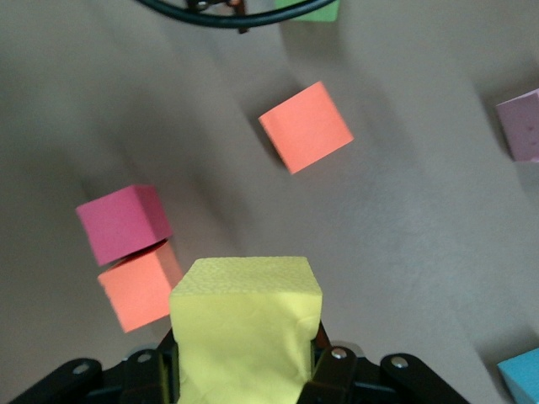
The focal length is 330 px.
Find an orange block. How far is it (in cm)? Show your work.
Location: (306, 128)
Edges: (274, 146), (337, 110)
Size in the image = sqrt((337 - 274)**2 + (146 - 110)**2) = 73 px
True size ~ 6.3 cm
Depth = focal length * true size / size in the image = 330 * 6.3 / 73 = 28.5 cm
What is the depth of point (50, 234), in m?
0.380
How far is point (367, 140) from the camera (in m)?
0.342
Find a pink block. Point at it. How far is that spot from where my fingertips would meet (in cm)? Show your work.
Where the fingertips would meet: pixel (249, 322), depth ~ 16.4 cm
Pink block: pixel (124, 222), depth ~ 30.8 cm
Ahead = object depth - fingertip depth = 30.8 - 16.4 = 14.4 cm
Right of the fingertips ~ -12.9 cm
Down from the fingertips ~ -4.2 cm
Total distance = sqrt(ahead**2 + right**2 + down**2) = sqrt(14.4**2 + (-12.9)**2 + (-4.2)**2) = 19.8 cm
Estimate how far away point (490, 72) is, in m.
0.327
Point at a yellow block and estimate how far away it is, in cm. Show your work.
Location: (246, 313)
Edges: (173, 330), (317, 330)
Size in the image = 317 - 173 = 144 px
True size ~ 5.4 cm
Depth = focal length * true size / size in the image = 330 * 5.4 / 144 = 12.4 cm
